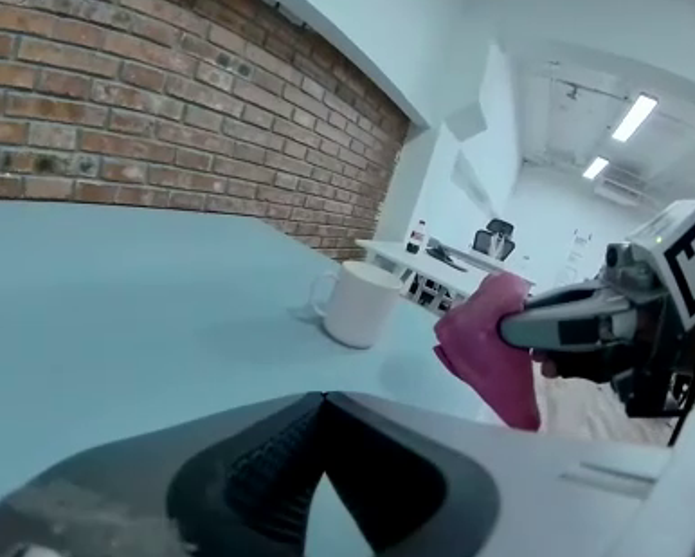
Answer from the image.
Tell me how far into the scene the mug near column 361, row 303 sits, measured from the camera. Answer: 0.315 metres.
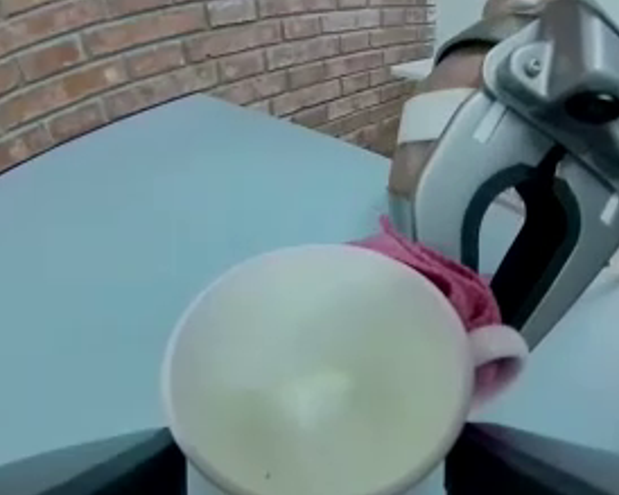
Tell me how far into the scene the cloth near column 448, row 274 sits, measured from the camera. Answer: 0.105 metres.
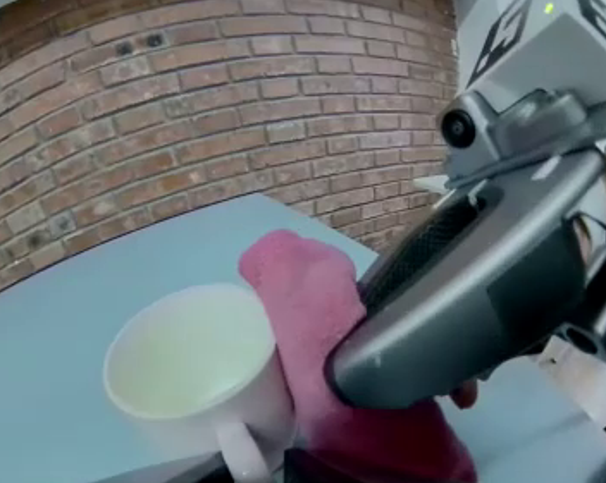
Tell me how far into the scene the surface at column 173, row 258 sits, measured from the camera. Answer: 0.400 metres.
